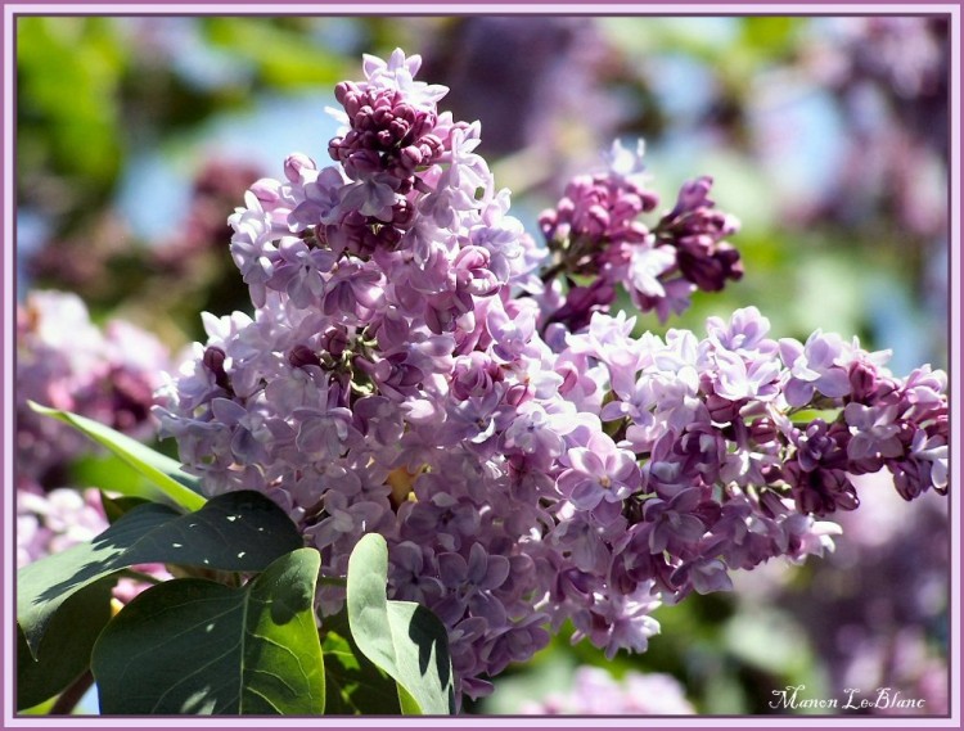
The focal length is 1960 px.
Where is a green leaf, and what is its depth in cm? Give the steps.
Location: (158, 542)
Opposite edges: (17, 591), (284, 514)
Span in pixels = √((284 − 17)² + (591 − 514)²) = 278 px
Physical span ≈ 5.9 cm
Distance from the camera = focal length × physical span ÷ span in pixels = 1960 × 5.9 ÷ 278 = 41.6 cm
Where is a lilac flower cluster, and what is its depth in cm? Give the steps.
Location: (523, 391)
Opposite edges: (208, 320), (941, 487)
Span in pixels = √((941 − 208)² + (487 − 320)²) = 752 px
Physical span ≈ 16.2 cm
Distance from the camera = focal length × physical span ÷ span in pixels = 1960 × 16.2 ÷ 752 = 42.2 cm
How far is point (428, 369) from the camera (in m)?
0.419
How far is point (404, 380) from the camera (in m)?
0.418
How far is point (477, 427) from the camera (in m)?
0.417
